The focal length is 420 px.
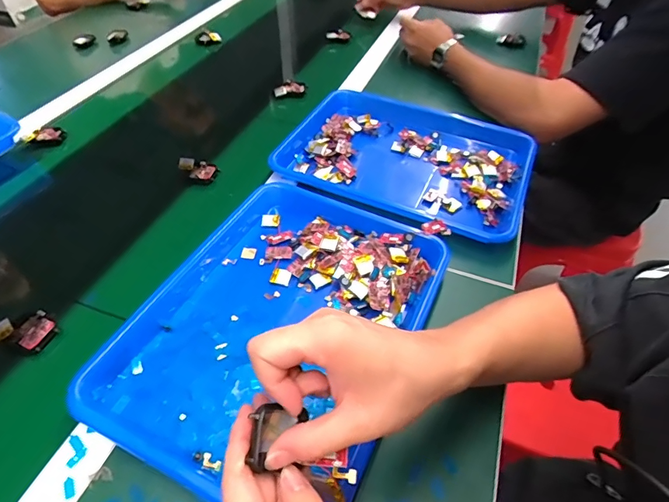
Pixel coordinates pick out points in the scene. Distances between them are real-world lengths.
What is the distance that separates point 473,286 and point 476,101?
420mm

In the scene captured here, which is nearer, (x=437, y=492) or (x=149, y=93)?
(x=437, y=492)

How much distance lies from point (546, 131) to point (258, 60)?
3.679 feet

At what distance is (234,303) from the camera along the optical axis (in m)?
0.440

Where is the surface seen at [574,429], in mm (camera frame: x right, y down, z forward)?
(351, 261, 615)

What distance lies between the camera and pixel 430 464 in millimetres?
347

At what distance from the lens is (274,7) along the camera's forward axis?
4.168 ft

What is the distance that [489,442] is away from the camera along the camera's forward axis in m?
0.352

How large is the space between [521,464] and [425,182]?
1.189 ft

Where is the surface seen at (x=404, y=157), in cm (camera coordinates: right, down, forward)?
(10.3, -13.8, 62.0)

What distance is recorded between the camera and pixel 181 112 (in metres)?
1.355

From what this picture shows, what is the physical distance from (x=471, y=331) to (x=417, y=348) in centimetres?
6.9

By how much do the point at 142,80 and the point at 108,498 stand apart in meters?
1.238

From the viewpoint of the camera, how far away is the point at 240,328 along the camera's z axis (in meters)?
0.418

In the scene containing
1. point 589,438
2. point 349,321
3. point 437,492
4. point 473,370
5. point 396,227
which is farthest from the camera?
point 589,438

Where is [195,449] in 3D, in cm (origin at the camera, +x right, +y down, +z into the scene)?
(-11.2, 16.0, 34.0)

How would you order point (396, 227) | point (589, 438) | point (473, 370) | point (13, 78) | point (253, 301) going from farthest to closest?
point (13, 78) > point (589, 438) > point (396, 227) > point (253, 301) > point (473, 370)

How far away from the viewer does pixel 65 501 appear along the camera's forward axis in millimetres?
320

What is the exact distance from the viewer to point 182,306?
43.3cm

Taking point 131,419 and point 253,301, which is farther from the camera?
point 253,301

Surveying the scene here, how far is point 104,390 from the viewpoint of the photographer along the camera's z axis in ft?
1.216

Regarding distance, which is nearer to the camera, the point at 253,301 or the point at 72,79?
the point at 253,301

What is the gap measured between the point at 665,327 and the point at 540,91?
1.409ft
